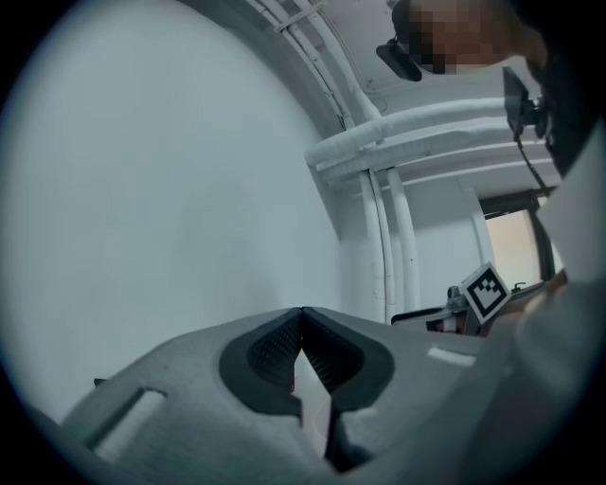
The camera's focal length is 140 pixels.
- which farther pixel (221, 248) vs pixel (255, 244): pixel (255, 244)
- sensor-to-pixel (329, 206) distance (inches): 43
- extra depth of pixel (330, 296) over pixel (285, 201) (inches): 10
